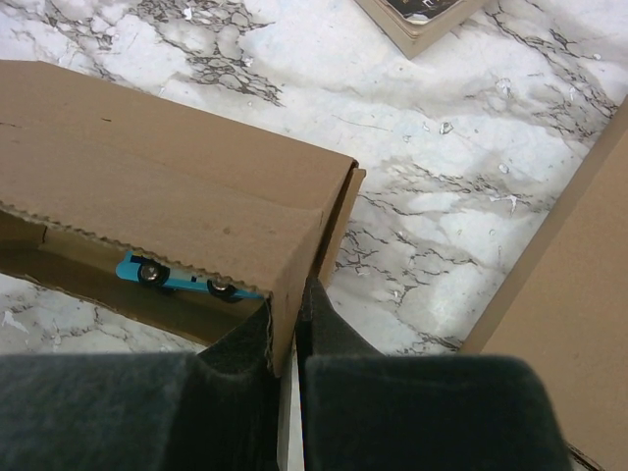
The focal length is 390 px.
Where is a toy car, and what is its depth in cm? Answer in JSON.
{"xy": [138, 269], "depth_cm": 20.5}
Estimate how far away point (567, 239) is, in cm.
18.8
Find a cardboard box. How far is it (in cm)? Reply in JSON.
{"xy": [556, 313], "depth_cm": 18.3}
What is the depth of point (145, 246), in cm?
7.7
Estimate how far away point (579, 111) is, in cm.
23.0
